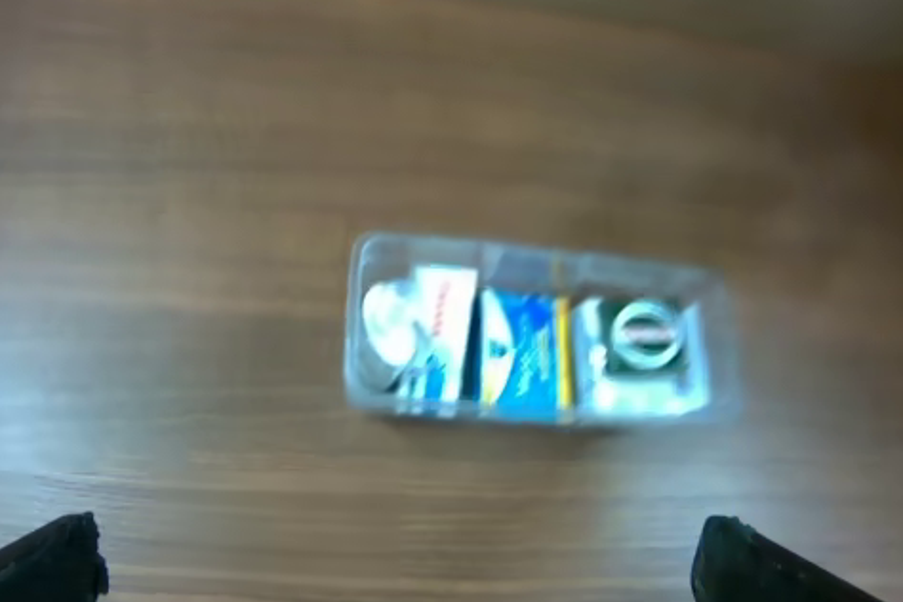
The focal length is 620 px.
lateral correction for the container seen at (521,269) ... right
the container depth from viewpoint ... 512 millimetres
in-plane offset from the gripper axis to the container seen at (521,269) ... right: 98 millimetres, then down: 110 millimetres
